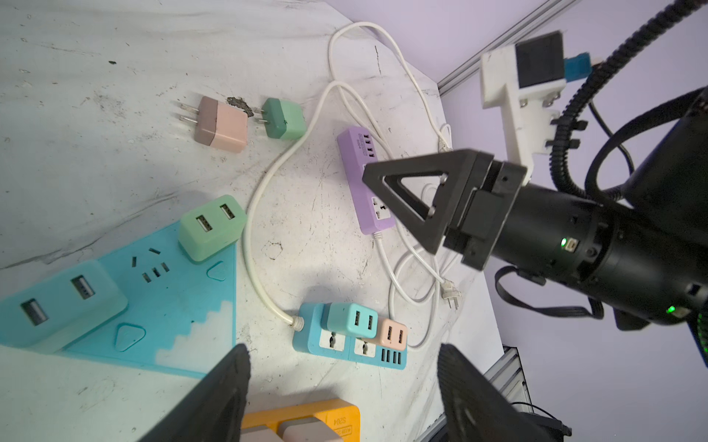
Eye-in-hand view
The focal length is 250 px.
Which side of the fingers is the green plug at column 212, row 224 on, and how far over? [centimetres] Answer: 9.6 left
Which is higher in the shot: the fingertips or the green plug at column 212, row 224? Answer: the green plug at column 212, row 224
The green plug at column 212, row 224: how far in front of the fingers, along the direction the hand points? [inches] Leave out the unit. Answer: 3.8
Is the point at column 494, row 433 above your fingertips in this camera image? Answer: no
